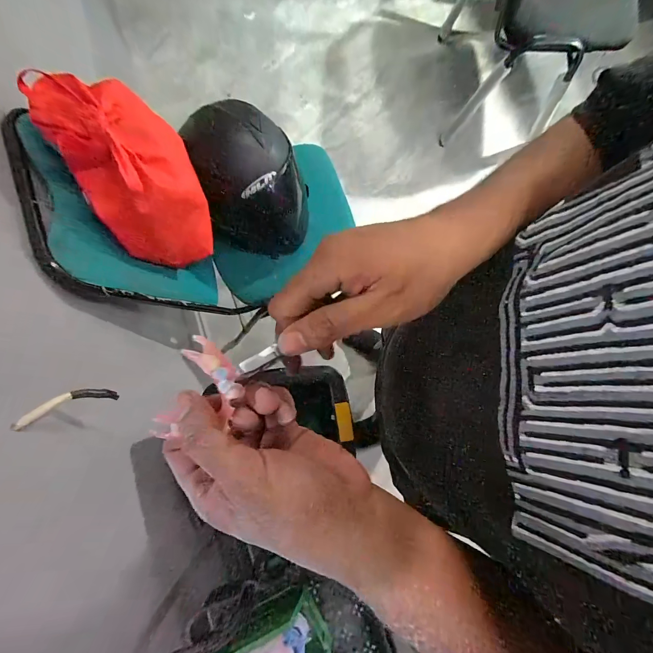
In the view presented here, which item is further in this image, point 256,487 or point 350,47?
point 350,47

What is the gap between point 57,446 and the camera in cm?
61.6

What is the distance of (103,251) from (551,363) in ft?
2.250

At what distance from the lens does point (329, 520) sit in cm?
16.6

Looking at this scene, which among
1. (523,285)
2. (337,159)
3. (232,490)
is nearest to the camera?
(232,490)

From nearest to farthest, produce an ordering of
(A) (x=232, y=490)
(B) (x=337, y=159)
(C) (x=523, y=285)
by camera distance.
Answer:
(A) (x=232, y=490), (C) (x=523, y=285), (B) (x=337, y=159)

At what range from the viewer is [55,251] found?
540 mm

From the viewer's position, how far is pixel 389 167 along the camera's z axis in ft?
4.902

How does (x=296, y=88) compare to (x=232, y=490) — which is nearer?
(x=232, y=490)

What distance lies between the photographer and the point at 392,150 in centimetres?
149.1

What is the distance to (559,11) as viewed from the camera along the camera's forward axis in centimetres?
119.2

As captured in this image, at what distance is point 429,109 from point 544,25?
18.00 inches

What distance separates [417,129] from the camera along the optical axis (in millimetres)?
1501

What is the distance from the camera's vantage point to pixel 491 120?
1.441 meters

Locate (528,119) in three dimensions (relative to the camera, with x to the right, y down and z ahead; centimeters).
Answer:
(85.2, -87.2, 143.3)

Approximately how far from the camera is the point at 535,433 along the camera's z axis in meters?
0.172

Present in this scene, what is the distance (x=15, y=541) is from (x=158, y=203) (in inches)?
22.99

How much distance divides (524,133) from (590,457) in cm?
172.5

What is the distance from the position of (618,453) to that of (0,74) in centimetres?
253.9

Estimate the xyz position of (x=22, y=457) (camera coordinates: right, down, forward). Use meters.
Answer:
(-0.532, 0.230, 0.585)

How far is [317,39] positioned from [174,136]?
1464mm

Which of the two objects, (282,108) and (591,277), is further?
(282,108)

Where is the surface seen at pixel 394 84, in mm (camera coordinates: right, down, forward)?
(306, -1097, 1548)
